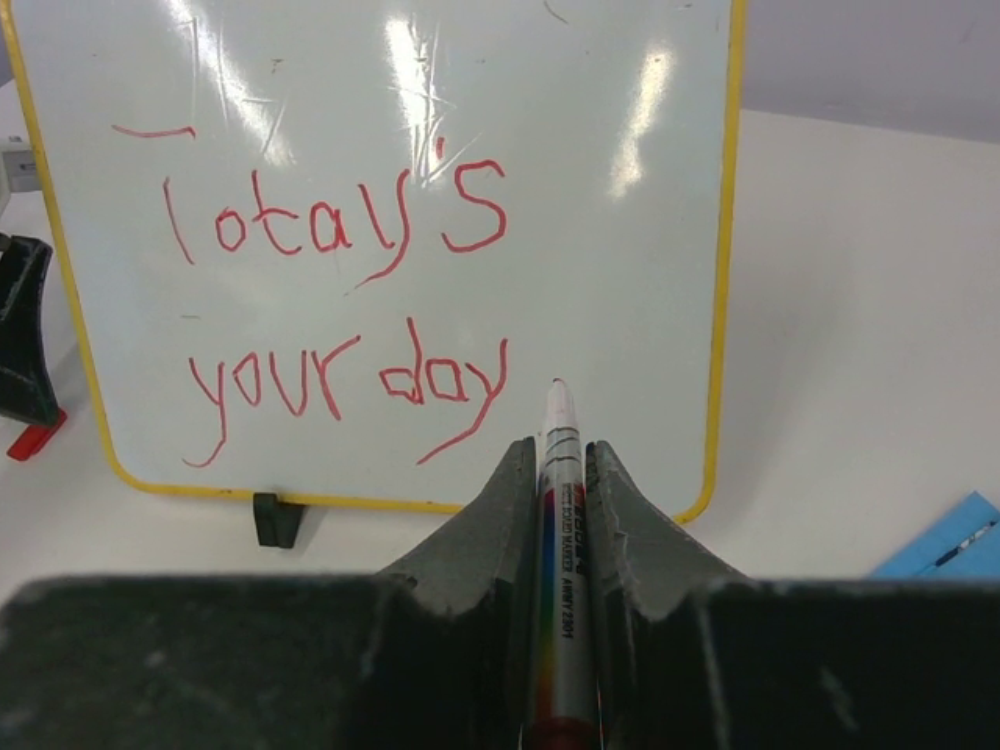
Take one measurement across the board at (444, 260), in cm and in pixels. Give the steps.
True span ≈ 34.8 cm
Edge pixels: (61, 260), (727, 260)
Span in pixels = 727 - 61 = 666 px
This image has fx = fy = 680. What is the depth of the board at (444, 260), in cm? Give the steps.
Distance from the camera = focal length × true span / span in pixels = 680 × 34.8 / 666 = 35.5 cm
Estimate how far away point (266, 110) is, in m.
0.322
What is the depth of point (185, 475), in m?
0.389
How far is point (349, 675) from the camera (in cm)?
3.5
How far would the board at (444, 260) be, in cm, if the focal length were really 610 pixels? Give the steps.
Distance from the camera = focal length × true span / span in pixels = 610 × 34.8 / 666 = 31.9 cm
